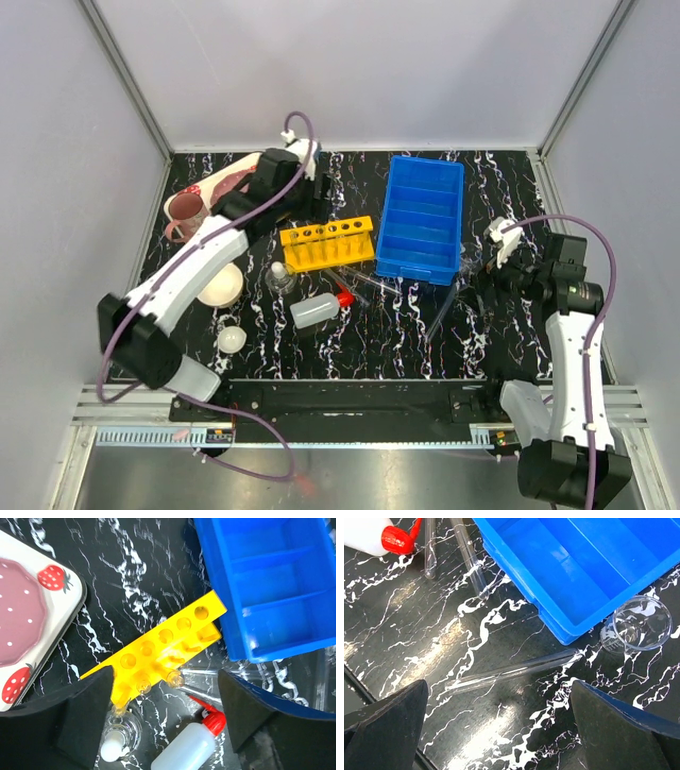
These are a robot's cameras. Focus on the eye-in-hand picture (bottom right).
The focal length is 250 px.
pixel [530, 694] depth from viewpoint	32.2 centimetres.
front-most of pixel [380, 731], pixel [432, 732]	Pixel [380, 731].
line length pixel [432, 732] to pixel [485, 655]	12.6 centimetres.
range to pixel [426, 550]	36.3 centimetres.
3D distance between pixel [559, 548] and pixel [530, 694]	20.3 centimetres.
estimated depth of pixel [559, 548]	34.8 centimetres.
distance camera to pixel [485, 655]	33.6 centimetres.
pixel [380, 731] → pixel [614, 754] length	8.7 centimetres.
